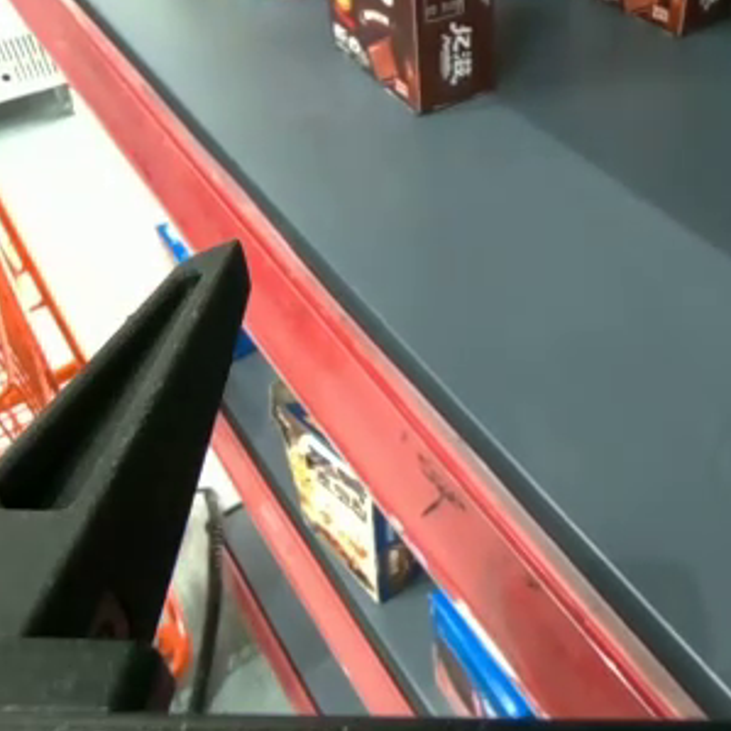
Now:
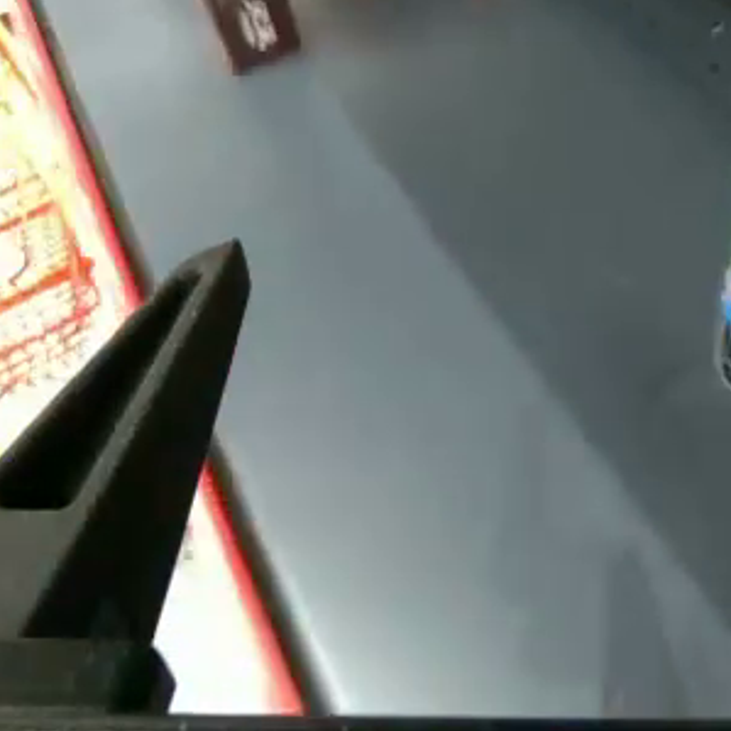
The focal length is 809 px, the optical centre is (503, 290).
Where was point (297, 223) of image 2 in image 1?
[567, 273]
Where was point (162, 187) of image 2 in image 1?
[369, 237]
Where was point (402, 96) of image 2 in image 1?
[624, 138]
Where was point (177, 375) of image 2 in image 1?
on the gripper
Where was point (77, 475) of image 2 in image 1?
on the gripper
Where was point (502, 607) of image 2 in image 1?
out of view
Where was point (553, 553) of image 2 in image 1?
out of view
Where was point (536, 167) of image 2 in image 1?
out of view
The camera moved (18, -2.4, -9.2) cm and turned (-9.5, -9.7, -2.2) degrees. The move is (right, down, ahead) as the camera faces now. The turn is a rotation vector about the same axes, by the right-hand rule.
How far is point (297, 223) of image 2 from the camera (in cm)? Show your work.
Match in image 1: (567, 273)
Lens distortion: small
Corrected for the turn = (567, 273) rotated by (9.5, 9.7, 2.2) degrees = (714, 140)
Disparity in x = 714 − 297 = 417 px
Pixels from centre = 714 − 503 = 211 px
Depth = (focal length × move right − pixels from centre × move ahead) ÷ disparity = (809 × 18 − 211 × (-9.2)) ÷ 417 = (14562 − (-1941.2)) ÷ 417 = 16503.2 ÷ 417 = 39.6 cm
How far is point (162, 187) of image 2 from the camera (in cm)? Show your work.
Match in image 1: (369, 237)
Lens distortion: small
Corrected for the turn = (369, 237) rotated by (9.5, 9.7, 2.2) degrees = (511, 98)
Disparity in x = 511 − 162 = 349 px
Pixels from centre = 511 − 503 = 8 px
Depth = (focal length × move right − pixels from centre × move ahead) ÷ disparity = (809 × 18 − 8 × (-9.2)) ÷ 349 = (14562 − (-73.6)) ÷ 349 = 14635.6 ÷ 349 = 41.9 cm
